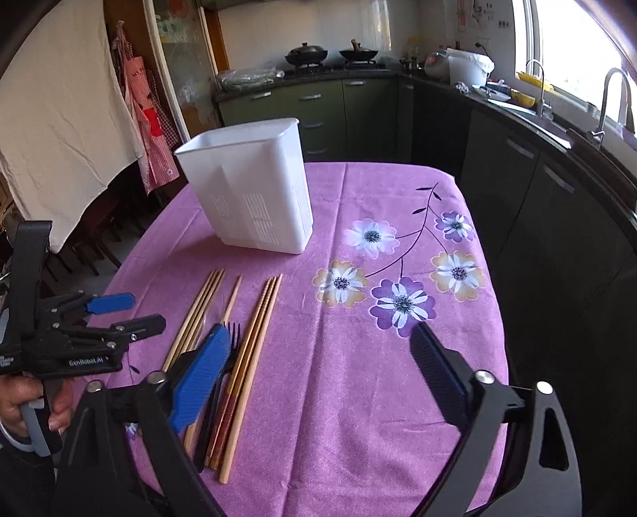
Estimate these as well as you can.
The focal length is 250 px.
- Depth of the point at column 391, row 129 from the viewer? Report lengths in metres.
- 1.612 metres, roughly.
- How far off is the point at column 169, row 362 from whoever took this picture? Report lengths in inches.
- Estimated at 9.0 inches.
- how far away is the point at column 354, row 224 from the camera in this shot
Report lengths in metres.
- Around 0.341 metres.
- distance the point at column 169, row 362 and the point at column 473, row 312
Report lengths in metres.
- About 0.346 metres.
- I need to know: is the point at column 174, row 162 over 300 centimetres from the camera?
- no
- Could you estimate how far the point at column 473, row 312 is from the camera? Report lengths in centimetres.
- About 22.5 centimetres.
